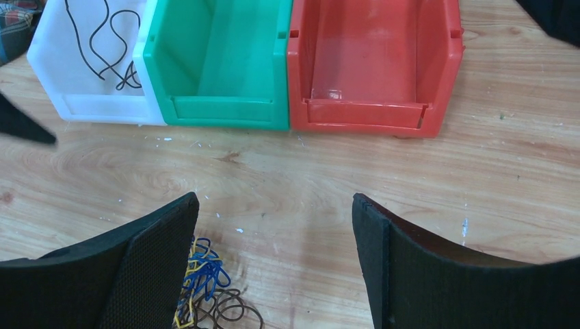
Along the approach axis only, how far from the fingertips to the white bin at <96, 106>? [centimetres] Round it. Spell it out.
fifteen centimetres
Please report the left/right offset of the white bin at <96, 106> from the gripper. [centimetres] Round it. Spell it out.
eighteen centimetres to the left
